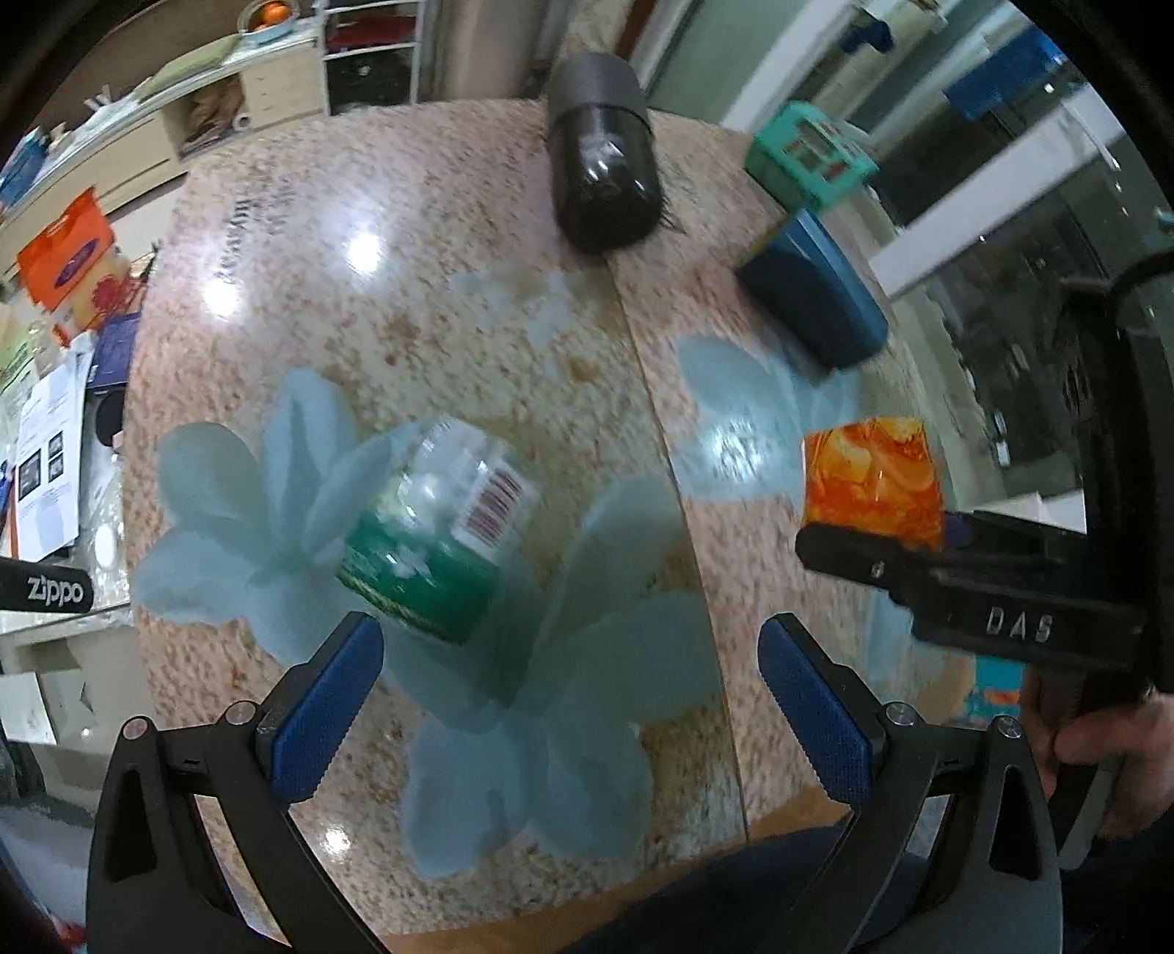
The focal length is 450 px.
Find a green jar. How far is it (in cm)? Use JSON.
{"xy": [441, 529], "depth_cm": 14.8}
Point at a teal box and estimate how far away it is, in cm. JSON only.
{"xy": [811, 151], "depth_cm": 26.2}
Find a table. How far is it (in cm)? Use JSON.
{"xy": [441, 294], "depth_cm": 23.0}
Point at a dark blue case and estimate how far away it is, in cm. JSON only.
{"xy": [815, 294], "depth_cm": 25.0}
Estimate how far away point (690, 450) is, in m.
0.251
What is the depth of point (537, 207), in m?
0.261
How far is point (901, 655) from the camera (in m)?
0.271
